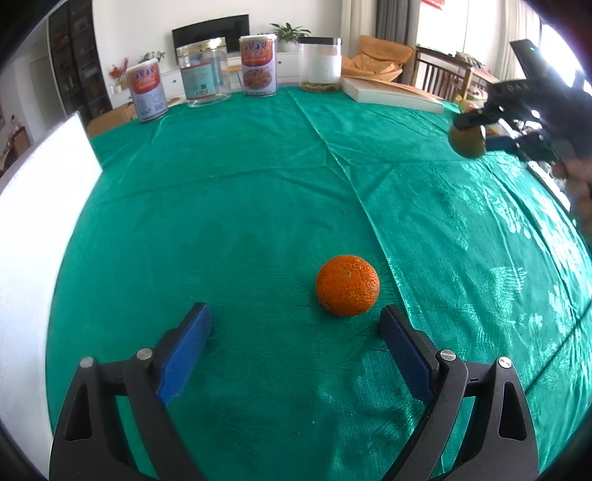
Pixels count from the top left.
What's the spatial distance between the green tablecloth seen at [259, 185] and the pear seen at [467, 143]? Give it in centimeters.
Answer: Approximately 20.9 cm.
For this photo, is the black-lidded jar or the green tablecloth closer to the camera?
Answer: Should be the green tablecloth.
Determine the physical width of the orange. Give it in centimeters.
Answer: 3.1 cm wide.
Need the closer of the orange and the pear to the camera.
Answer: That would be the orange.
